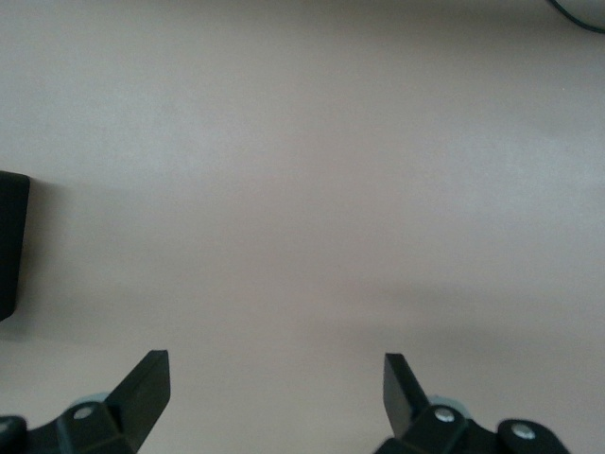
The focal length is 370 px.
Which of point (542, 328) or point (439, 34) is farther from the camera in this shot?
point (542, 328)

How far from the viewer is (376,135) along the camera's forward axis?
548mm

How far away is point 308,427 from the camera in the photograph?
0.583 metres

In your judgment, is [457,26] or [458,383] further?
[458,383]

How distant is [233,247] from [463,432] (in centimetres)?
48.7

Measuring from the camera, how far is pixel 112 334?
1.866 ft

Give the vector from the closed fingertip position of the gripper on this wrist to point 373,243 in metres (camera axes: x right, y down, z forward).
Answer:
(0.116, -0.037, 0.397)

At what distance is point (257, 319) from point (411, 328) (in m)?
0.242

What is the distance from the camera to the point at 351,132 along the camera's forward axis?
547 mm

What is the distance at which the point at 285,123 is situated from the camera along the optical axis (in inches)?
21.46

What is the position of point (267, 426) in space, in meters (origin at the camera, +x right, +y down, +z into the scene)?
(-0.061, 0.316, 0.582)

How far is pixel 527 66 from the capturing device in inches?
21.31

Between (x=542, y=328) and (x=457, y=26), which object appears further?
(x=542, y=328)

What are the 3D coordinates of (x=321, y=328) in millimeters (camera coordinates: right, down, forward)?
(26, 156, 571)

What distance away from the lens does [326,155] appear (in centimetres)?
55.0

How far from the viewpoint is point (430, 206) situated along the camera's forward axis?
55.7 cm

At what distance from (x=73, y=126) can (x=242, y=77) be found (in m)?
0.264

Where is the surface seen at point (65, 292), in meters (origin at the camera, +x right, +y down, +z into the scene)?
(-0.372, 0.100, 0.563)

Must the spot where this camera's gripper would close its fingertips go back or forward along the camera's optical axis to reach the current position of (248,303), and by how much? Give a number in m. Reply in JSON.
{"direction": "forward", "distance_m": 0.403}

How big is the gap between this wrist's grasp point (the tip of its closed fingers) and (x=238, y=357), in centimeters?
44.3

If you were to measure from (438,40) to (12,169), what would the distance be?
666 mm

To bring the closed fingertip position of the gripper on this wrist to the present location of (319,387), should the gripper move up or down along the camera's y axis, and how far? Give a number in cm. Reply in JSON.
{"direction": "down", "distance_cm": 19.2}

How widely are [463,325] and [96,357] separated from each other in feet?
1.903

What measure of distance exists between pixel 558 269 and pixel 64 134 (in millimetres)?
784

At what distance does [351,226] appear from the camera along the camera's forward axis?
22.00 inches
